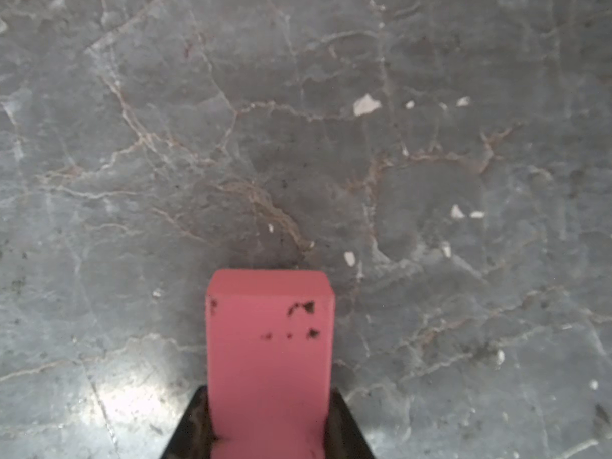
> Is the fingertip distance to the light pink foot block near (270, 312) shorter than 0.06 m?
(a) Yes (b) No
a
